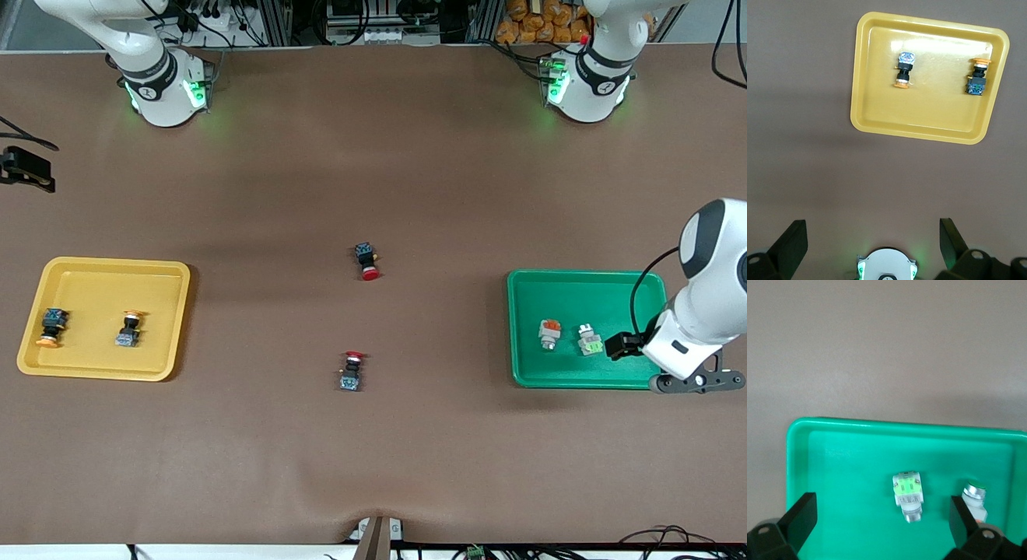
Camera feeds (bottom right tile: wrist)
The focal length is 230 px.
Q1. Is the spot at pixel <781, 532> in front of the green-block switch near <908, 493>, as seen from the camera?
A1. yes

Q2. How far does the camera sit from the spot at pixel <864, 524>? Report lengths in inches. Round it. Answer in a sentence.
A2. Looking through the camera, the spot at pixel <864, 524> is about 13 in away.

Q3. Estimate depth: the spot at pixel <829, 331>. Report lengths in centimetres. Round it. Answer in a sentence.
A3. Seen from the camera, the spot at pixel <829, 331> lies at a depth of 32 cm.

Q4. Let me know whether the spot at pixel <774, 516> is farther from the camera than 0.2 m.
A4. yes

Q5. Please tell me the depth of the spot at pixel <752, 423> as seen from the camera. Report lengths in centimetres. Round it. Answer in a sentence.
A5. The estimated depth of the spot at pixel <752, 423> from the camera is 34 cm.

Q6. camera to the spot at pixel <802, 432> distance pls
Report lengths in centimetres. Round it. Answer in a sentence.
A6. The distance from the camera to the spot at pixel <802, 432> is 32 cm.

